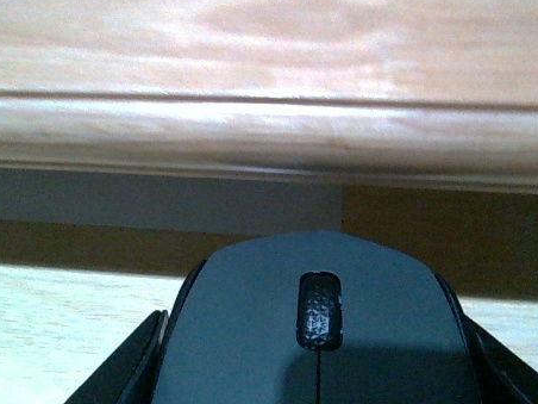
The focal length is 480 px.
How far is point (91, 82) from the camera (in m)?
0.095
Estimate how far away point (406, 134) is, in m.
0.084
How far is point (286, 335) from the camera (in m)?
0.084
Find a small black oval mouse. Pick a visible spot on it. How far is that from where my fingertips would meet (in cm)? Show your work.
Where the fingertips would meet: at (292, 325), depth ~ 10.0 cm
Small black oval mouse: at (317, 377), depth ~ 7.9 cm
Forward = object depth - fingertip depth = 7.9 - 10.0 = -2.1 cm
Right of the fingertips ~ 0.2 cm
Down from the fingertips ~ 0.4 cm
Distance = sqrt(forward**2 + right**2 + down**2) = sqrt((-2.1)**2 + 0.2**2 + 0.4**2) = 2.1 cm
